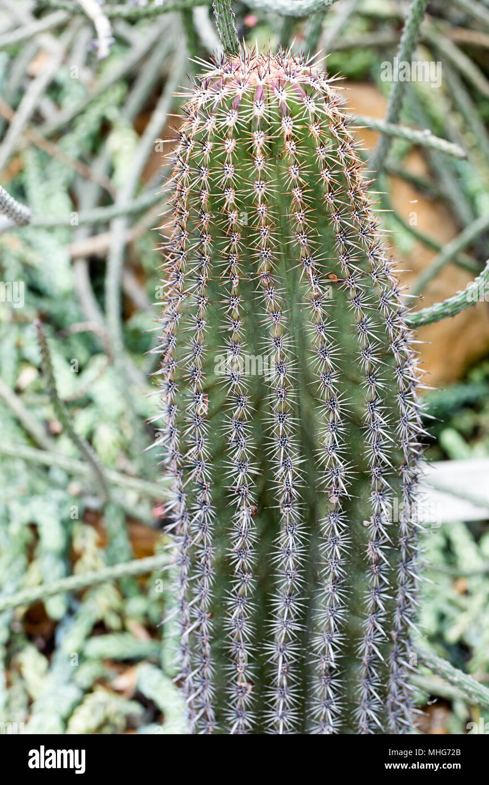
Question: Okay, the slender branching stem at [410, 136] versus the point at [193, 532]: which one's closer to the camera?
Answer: the point at [193, 532]

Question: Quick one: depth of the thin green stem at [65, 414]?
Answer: about 66.0 centimetres

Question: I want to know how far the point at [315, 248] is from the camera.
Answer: about 48.8 centimetres

